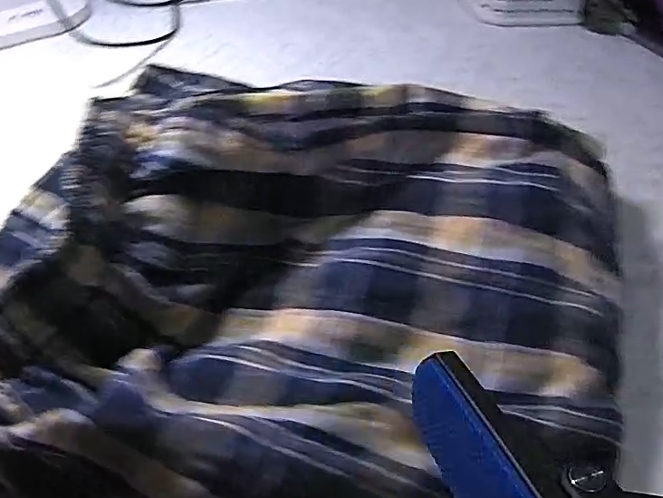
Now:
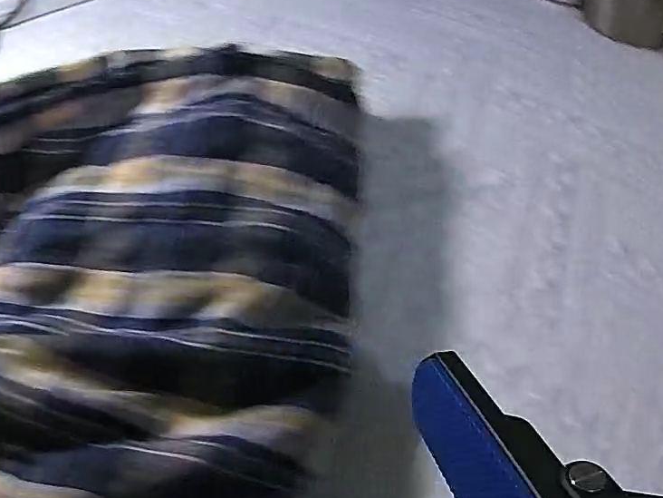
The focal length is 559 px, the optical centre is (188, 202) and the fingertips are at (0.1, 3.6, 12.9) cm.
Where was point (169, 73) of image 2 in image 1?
[482, 128]
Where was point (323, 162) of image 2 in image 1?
[602, 247]
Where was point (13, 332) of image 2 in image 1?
[365, 398]
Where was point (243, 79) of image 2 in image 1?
[549, 150]
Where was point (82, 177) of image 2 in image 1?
[400, 223]
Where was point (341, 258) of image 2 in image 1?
[615, 341]
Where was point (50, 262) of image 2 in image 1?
[380, 317]
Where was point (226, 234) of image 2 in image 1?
[557, 313]
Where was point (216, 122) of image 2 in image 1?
[534, 192]
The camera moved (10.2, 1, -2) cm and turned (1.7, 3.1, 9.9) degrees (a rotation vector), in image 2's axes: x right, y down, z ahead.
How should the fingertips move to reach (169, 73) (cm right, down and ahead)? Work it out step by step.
Match in image 1: (482, 128)
Lens distortion: too large to triangulate
Depth ≈ 21.8 cm
Right of the camera = (x − centre x) × depth / focal length = (169 − 188) × 21.8 / 559 = -0.7 cm
Down from the camera = (y − centre y) × depth / focal length = (73 − 202) × 21.8 / 559 = -5.0 cm
Offset = (right, down, depth) − fingertips = (-0.7, -5.0, 21.8) − (0.1, 3.6, 12.9) = (-0.8, -8.6, 8.9) cm
If I closed now, would that point be between the fingertips? no
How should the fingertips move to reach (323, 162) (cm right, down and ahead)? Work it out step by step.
Match in image 1: (602, 247)
Lens distortion: too large to triangulate
Depth ≈ 19.6 cm
Right of the camera = (x − centre x) × depth / focal length = (323 − 188) × 19.6 / 559 = 4.7 cm
Down from the camera = (y − centre y) × depth / focal length = (162 − 202) × 19.6 / 559 = -1.4 cm
Offset = (right, down, depth) − fingertips = (4.7, -1.4, 19.6) − (0.1, 3.6, 12.9) = (4.6, -5.0, 6.7) cm
If I closed now, would that point be between the fingertips? no
